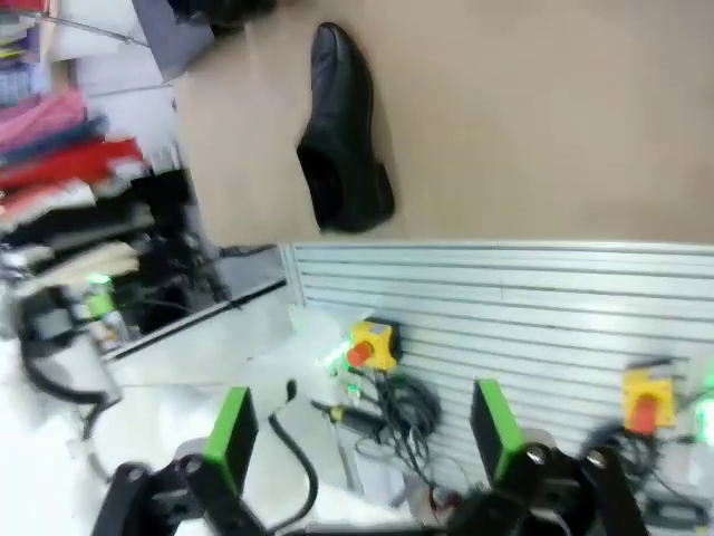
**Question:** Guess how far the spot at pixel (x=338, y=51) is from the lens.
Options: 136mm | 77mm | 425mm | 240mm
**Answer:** 425mm

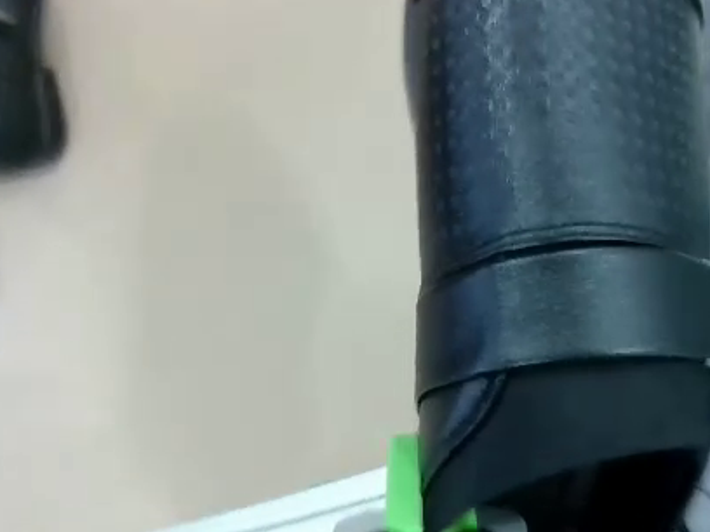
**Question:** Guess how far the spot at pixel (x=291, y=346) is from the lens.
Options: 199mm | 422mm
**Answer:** 422mm

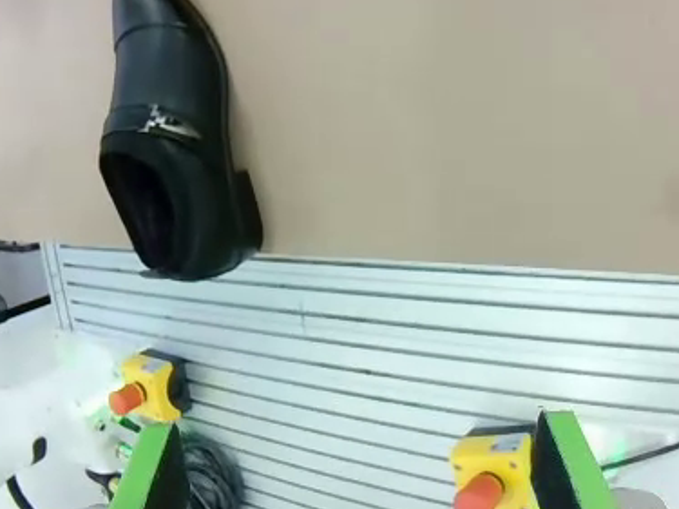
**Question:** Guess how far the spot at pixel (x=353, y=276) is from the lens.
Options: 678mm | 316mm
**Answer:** 678mm

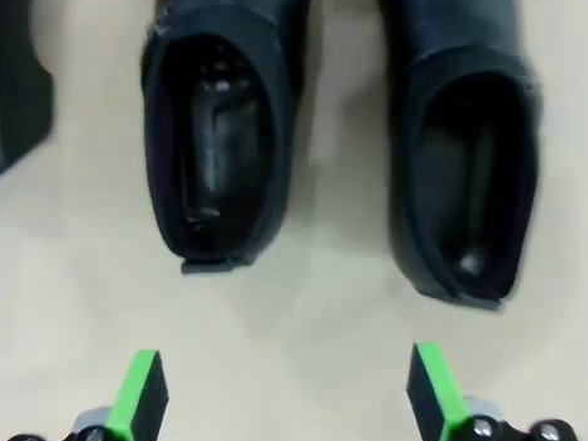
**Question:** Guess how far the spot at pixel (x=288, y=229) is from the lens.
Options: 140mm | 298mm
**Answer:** 298mm

